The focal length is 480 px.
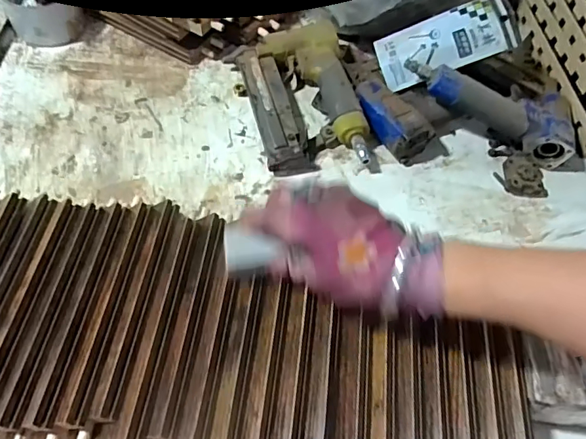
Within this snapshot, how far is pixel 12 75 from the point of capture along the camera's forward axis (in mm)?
571

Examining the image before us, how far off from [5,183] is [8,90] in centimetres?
13.3

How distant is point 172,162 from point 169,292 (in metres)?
0.182

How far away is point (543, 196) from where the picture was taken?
0.540 m

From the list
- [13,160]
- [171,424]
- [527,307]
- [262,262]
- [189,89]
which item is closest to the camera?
[527,307]

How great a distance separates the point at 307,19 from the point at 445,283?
0.487m

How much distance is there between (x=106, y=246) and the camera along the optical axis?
40.7cm

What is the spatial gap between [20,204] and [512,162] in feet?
1.629

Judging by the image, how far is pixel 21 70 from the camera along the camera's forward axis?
0.574 m

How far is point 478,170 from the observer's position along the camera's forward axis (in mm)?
553

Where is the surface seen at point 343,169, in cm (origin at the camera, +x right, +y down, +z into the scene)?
(5.6, -5.5, 53.5)

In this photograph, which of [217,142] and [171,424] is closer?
[171,424]

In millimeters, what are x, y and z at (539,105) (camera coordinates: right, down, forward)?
(283, -130, 556)

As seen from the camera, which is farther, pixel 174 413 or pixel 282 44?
pixel 282 44

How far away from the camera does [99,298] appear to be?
38.2 cm

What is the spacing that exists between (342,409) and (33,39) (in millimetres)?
552

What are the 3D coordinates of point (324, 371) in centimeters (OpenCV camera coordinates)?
(2.4, 11.5, 36.7)

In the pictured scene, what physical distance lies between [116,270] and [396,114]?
0.333m

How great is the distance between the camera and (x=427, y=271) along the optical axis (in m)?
0.308

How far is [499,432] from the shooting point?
345mm

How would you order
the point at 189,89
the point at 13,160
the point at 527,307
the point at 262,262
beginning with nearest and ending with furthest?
the point at 527,307
the point at 262,262
the point at 13,160
the point at 189,89

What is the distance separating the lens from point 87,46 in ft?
1.980
